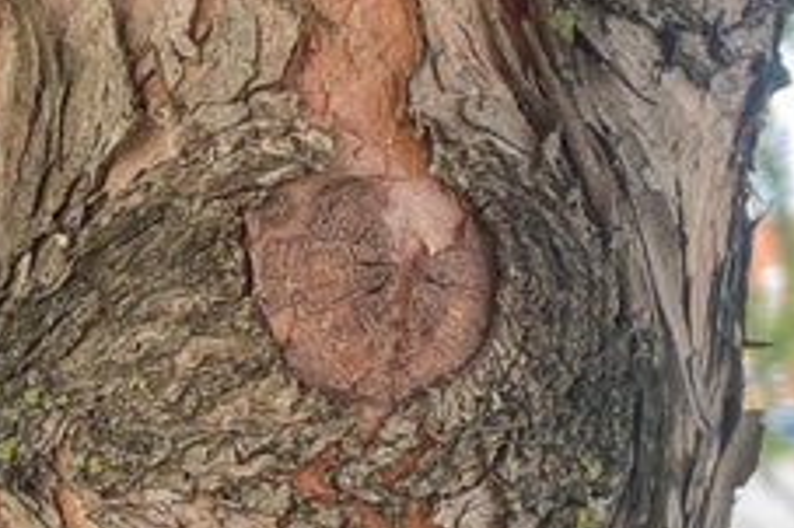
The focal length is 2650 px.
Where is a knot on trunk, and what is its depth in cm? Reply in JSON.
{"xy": [372, 281], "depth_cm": 68.2}
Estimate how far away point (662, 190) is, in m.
0.715
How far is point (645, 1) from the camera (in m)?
0.707
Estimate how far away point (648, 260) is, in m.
0.709
